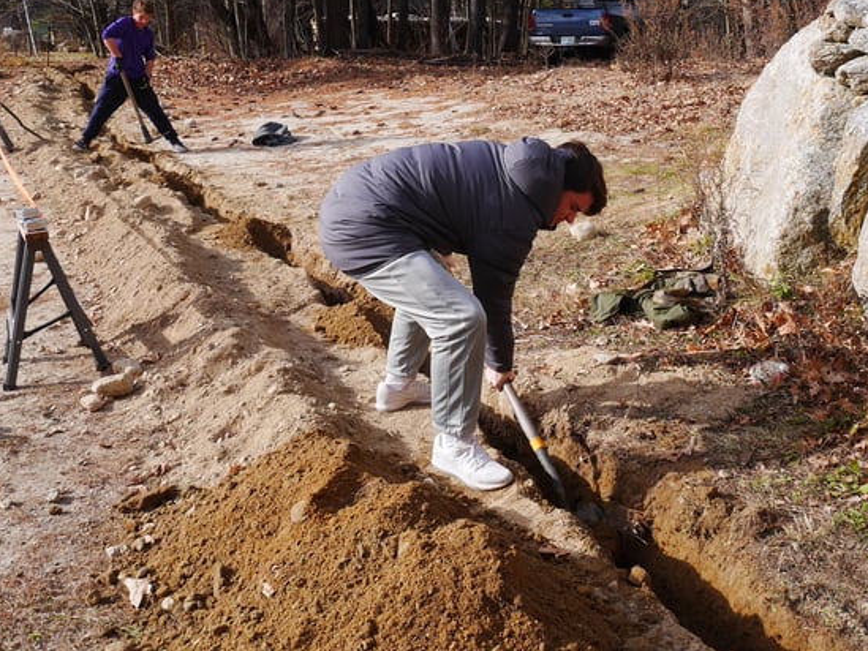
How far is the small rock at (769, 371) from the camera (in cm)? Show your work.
Edge pixels: (748, 373), (790, 370)
True span ≈ 22.5 cm
Apparent span = √((790 - 748)² + (373 - 370)²) = 42 px
Focal length ≈ 920 px
Distance = focal length · true span / apparent span = 920 · 22.5 / 42 = 492.9 cm
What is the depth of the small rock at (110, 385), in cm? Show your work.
Edge pixels: (90, 390), (136, 381)
True span ≈ 25.8 cm
Apparent span = √((136 - 90)² + (390 - 381)²) = 47 px
Distance = focal length · true span / apparent span = 920 · 25.8 / 47 = 505.0 cm
